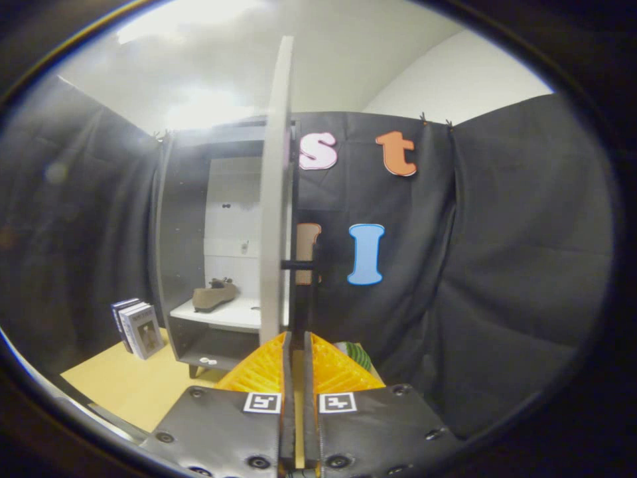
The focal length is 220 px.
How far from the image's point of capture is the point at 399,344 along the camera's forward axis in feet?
3.187

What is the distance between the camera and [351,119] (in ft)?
2.978

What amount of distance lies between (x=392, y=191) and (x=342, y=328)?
753 mm

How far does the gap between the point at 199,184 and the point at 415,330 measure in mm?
1233

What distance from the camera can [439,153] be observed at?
0.852 meters

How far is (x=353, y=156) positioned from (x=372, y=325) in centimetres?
89.5

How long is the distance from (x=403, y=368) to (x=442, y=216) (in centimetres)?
94.6

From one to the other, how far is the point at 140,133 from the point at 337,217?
1217mm

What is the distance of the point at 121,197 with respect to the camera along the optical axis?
2.413 feet

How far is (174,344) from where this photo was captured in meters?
0.471

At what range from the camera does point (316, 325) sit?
0.938 m

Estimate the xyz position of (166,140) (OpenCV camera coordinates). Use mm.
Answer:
(-933, -732, 980)

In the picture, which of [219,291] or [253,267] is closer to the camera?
[219,291]

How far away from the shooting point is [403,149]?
87.9 cm

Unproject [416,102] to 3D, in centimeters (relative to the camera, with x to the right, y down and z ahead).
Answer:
(70.2, -108.9, 110.4)

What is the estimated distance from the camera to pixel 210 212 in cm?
75.3

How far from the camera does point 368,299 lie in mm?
932

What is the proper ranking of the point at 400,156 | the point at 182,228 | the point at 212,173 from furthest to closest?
1. the point at 400,156
2. the point at 212,173
3. the point at 182,228

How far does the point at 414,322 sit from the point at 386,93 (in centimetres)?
206.6

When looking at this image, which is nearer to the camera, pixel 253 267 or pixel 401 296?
pixel 253 267

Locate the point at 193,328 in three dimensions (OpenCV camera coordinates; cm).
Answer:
(-43.6, 36.2, 61.2)

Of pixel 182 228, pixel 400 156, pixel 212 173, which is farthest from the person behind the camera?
pixel 400 156
